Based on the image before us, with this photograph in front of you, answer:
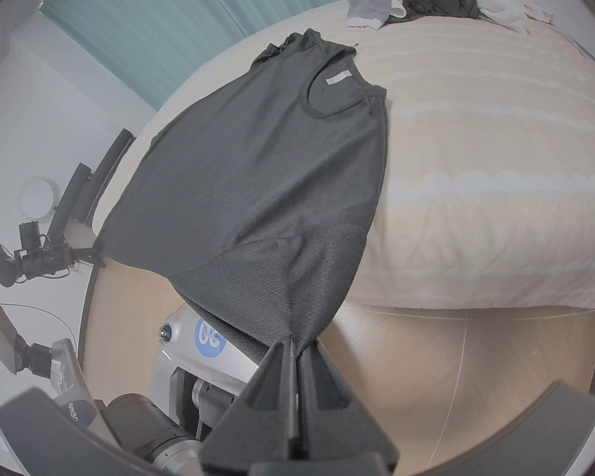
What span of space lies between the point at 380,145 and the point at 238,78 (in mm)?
417

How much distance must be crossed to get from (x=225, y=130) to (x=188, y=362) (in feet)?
1.492

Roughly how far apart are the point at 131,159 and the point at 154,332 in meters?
0.848

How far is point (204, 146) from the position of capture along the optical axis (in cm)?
27.0

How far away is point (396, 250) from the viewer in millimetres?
131

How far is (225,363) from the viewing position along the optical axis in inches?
11.46

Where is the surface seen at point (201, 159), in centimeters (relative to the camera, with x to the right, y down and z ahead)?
(-14.5, -11.8, 25.4)

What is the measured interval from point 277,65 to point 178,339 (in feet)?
1.987

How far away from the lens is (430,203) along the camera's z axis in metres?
0.108

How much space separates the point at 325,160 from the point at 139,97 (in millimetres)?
2892

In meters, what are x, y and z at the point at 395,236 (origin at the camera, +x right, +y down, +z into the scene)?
(0.069, -0.001, 0.124)

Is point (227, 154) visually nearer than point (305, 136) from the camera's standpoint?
No

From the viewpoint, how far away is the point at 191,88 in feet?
2.078

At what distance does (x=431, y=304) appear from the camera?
17.6 cm

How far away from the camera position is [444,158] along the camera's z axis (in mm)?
105

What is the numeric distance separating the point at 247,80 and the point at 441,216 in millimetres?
416

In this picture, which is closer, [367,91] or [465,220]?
[465,220]

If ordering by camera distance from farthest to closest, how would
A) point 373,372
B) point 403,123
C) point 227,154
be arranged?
1. point 373,372
2. point 227,154
3. point 403,123

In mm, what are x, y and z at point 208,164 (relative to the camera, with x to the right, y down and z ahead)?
(-124, -103, 238)

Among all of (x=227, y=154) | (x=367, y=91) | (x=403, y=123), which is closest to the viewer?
(x=403, y=123)

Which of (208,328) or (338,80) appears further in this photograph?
(208,328)

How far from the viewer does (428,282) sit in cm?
14.4

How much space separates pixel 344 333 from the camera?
0.465 metres
